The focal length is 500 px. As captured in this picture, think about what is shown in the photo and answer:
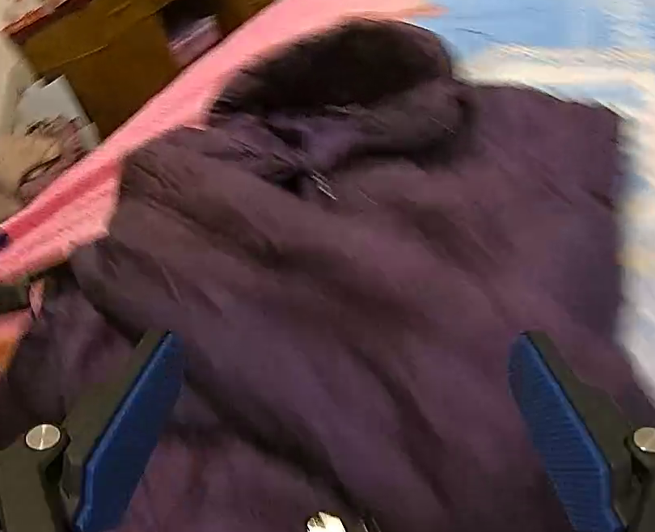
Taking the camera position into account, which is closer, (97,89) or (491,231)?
(491,231)

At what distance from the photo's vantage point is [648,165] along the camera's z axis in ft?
0.963

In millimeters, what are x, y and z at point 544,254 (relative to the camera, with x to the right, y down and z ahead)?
(114, -4, 244)

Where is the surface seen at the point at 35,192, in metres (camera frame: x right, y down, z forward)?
(-1.038, -0.231, 1.532)

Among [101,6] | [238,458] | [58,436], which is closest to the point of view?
[58,436]

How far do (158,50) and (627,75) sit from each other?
1.714 metres

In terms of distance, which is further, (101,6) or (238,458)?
(101,6)

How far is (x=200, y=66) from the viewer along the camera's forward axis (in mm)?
745

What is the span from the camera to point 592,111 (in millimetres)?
321

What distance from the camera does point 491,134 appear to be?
0.345 metres

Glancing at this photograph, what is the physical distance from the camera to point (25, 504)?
2.26 inches

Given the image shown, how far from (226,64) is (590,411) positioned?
0.737 metres

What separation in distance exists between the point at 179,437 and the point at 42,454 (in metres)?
0.203

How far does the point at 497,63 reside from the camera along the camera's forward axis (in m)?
0.458

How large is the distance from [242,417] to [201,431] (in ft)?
0.110

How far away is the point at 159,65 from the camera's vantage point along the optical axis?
169.6 centimetres

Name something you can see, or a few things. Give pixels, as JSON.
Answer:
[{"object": "dark purple padded jacket", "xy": [339, 252]}]

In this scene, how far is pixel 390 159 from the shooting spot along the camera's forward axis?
1.217ft
